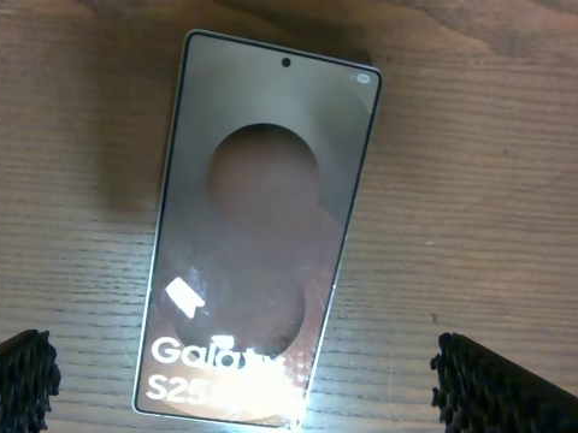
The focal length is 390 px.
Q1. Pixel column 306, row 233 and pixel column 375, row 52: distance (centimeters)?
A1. 7.9

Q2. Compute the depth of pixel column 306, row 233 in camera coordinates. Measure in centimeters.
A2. 16.5

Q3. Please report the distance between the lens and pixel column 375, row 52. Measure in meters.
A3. 0.161

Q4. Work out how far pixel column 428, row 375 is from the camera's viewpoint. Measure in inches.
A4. 7.8

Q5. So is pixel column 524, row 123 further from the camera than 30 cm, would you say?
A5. No

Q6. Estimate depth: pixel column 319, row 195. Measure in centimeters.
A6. 16.2

